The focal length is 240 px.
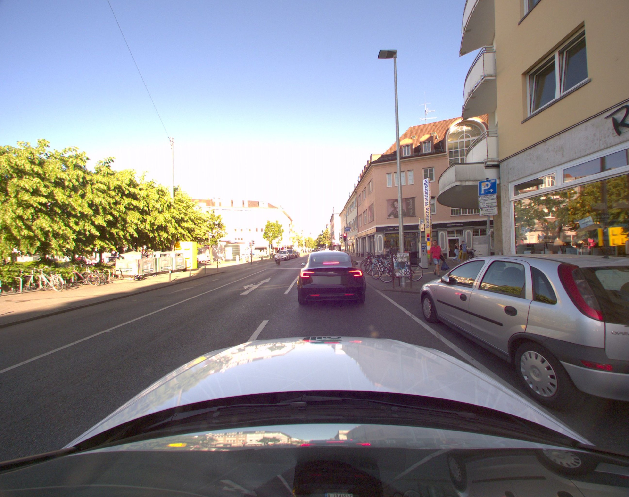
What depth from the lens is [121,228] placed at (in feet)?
47.3

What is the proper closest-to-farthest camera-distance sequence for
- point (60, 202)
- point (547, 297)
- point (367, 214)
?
point (547, 297) < point (60, 202) < point (367, 214)

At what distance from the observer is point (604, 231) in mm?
5751

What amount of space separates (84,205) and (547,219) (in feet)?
65.8

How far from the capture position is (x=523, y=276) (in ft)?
8.52

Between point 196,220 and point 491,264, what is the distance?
23.0 meters

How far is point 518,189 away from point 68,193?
2137 centimetres

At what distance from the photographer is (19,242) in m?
10.1

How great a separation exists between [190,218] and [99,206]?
845cm

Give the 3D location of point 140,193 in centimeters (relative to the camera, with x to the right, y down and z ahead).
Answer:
(-1140, -340, 1507)

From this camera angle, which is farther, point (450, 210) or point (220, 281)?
point (450, 210)

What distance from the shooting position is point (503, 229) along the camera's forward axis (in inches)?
333

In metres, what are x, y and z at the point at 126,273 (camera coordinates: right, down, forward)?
(-11.63, 1.55, 14.19)

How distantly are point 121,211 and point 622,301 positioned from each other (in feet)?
61.9

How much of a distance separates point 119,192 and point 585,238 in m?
20.7

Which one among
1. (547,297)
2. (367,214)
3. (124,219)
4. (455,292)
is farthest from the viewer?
(367,214)

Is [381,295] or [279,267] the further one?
[279,267]

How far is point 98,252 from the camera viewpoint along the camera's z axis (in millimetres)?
15861

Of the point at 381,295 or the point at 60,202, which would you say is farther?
the point at 60,202

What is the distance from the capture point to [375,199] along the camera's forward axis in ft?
89.7

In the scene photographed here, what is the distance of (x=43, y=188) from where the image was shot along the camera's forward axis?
33.0ft

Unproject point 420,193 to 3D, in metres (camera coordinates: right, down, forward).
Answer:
(11.06, -5.78, 25.66)

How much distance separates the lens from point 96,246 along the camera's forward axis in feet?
42.2
